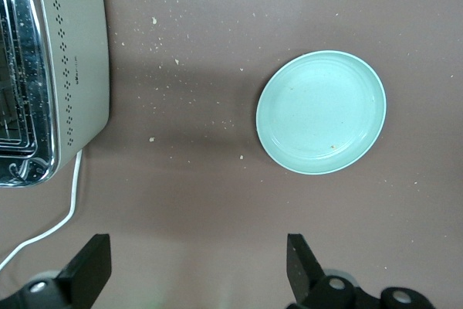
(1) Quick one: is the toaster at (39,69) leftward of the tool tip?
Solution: yes
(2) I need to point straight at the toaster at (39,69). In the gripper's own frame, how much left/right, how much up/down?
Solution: 0.155 m left / 0.105 m up
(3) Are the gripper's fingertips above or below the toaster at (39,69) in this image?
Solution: below
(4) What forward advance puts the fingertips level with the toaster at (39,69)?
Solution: 0.119 m
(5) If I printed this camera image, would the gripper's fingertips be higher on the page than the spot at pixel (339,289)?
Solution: yes
